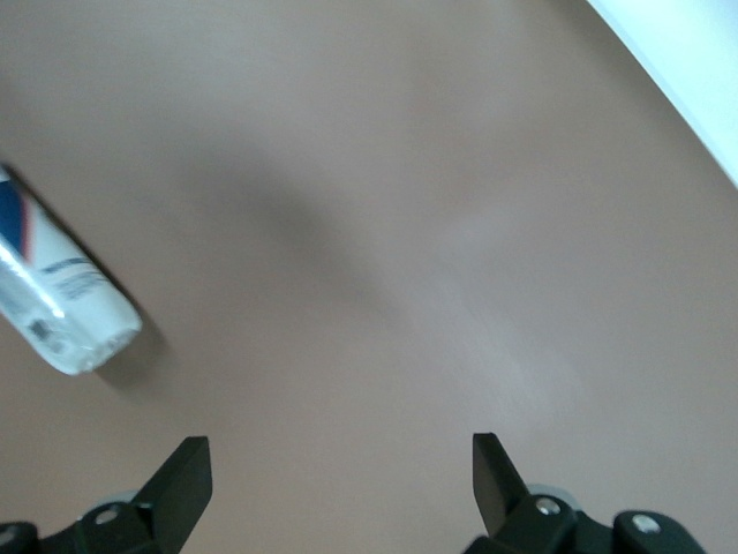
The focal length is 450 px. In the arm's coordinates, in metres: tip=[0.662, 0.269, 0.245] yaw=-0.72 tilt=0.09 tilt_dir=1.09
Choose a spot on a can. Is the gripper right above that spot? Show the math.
Can: pixel (59, 313)
Spot straight below the gripper: (363, 335)
Offset right in the image ≈ -0.231 m
Offset up in the image ≈ 0.030 m
Image right, in the arm's axes = (cos(yaw), sin(yaw)) = (cos(-0.72), sin(-0.72)) = (0.752, -0.659)
Image up, in the arm's axes = (-sin(yaw), cos(yaw)) = (0.659, 0.752)
Move = offset right × image right + offset up × image up = -0.231 × (0.752, -0.659) + 0.030 × (0.659, 0.752) = (-0.154, 0.175) m
Goal = tip + move = (0.662, 0.269) + (-0.154, 0.175) = (0.508, 0.444) m
Length of the move = √((-0.154)² + 0.175²) = 0.233 m
Lined up (within 0.02 m)? 0.233 ≥ 0.02, so no
